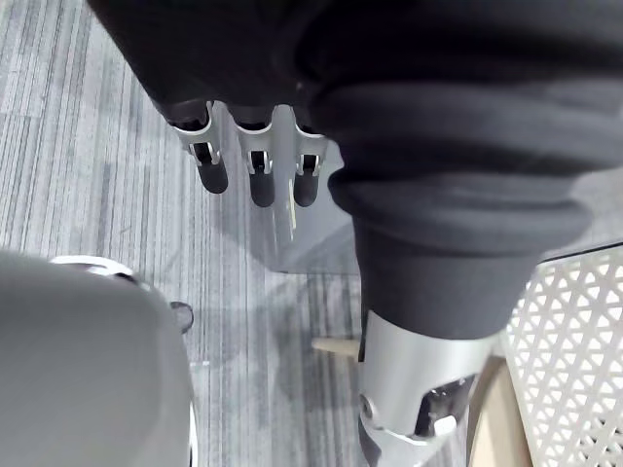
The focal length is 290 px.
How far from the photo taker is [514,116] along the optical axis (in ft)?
0.157

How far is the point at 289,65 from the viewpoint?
6.4cm

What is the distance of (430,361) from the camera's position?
0.074 metres

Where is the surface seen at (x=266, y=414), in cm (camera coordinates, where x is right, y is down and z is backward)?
(-10.0, 32.3, -55.8)

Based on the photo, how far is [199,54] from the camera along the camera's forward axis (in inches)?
2.66

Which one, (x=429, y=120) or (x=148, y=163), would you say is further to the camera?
(x=148, y=163)

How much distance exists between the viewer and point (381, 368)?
8.2 centimetres

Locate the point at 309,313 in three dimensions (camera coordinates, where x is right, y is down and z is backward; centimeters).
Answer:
(-2.2, 14.9, -62.9)

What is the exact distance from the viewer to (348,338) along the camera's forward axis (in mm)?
648

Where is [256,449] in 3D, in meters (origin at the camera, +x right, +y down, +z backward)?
(-0.115, 0.374, -0.540)

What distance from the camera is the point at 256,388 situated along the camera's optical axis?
0.563 metres

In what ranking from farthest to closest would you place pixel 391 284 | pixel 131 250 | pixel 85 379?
pixel 131 250 → pixel 85 379 → pixel 391 284

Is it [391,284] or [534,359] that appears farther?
[534,359]

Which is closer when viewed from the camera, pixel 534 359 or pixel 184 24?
pixel 184 24

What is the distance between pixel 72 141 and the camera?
21.61 inches

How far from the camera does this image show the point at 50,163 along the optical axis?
528mm

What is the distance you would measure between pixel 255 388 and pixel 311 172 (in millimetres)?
526

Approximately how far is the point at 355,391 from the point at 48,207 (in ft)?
2.220

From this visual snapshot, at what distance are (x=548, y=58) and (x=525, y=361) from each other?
0.873 ft

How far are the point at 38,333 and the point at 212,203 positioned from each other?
0.521 m

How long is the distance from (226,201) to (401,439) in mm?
591

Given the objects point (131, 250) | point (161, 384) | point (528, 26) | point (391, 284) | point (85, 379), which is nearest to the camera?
point (528, 26)

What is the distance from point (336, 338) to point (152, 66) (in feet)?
2.038
